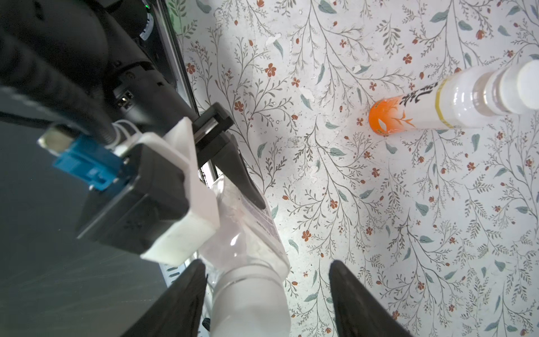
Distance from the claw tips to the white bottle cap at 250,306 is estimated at 16 mm.
